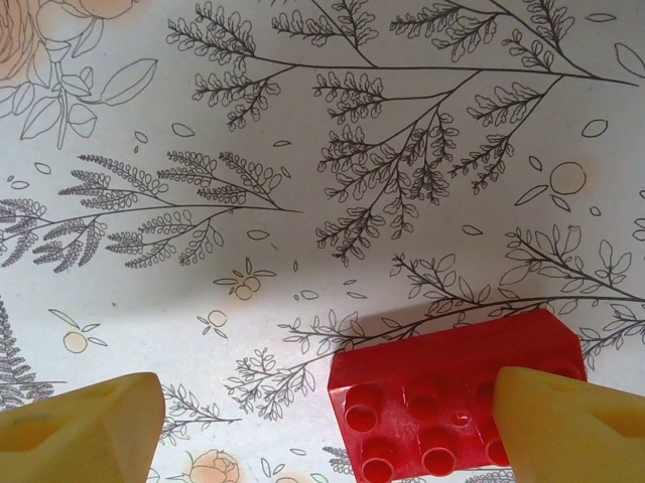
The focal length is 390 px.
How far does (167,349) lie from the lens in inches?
5.04

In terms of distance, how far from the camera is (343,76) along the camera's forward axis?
0.105 meters

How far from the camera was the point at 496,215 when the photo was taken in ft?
0.354

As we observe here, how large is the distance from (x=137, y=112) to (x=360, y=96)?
0.212 feet

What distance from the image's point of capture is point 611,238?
105 millimetres

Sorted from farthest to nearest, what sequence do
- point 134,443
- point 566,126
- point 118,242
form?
1. point 118,242
2. point 566,126
3. point 134,443

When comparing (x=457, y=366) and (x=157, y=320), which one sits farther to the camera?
(x=157, y=320)

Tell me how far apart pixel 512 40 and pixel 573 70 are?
1.7 cm

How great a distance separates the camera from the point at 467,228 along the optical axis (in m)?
0.109

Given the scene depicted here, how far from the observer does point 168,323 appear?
126 mm

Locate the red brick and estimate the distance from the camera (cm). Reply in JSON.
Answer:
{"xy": [454, 413], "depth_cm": 10.0}

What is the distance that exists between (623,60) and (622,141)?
0.064ft

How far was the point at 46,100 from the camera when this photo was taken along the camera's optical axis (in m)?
0.116

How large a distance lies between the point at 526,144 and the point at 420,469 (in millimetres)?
91

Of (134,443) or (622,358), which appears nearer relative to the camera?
(134,443)

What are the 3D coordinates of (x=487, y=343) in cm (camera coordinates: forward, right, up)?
(10.2, 4.2, -2.7)

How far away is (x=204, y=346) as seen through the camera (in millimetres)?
126

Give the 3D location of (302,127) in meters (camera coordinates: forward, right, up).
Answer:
(0.109, -0.006, 0.032)
